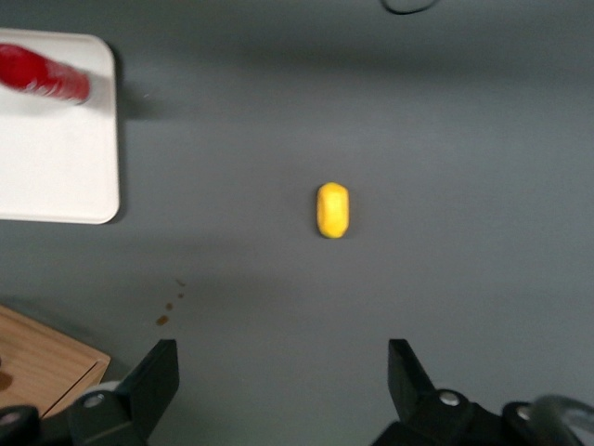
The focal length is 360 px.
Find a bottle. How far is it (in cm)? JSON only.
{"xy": [28, 72], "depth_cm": 39.6}
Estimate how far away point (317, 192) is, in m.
0.55
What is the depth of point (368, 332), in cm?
60.1
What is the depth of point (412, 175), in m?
0.55
